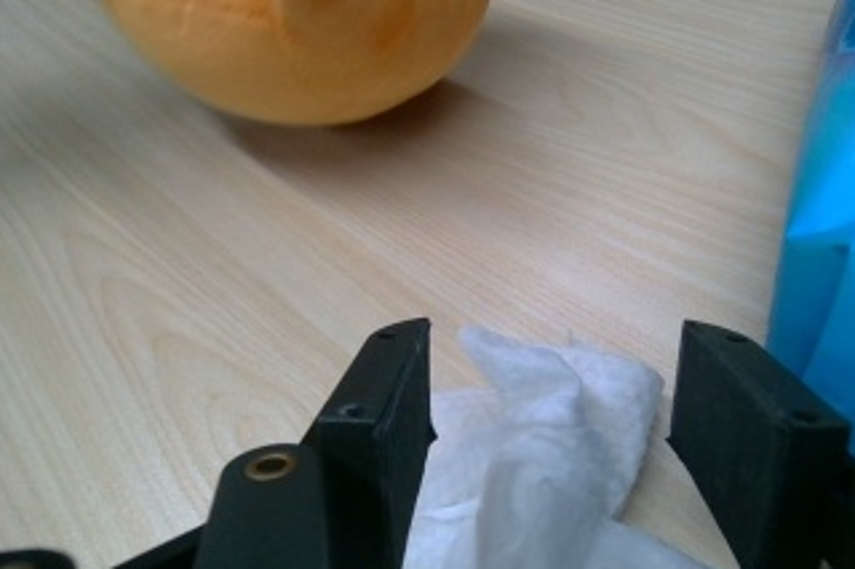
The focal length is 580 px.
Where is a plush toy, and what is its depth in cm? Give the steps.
Location: (287, 60)
Endpoints: (153, 62), (455, 62)
Apparent size = 455 - 153 = 302 px
Real size: about 9.8 cm
Depth = focal length * real size / apparent size = 580 * 9.8 / 302 = 18.8 cm
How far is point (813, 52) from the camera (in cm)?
22.7
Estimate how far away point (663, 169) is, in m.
0.201
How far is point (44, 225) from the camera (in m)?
0.237
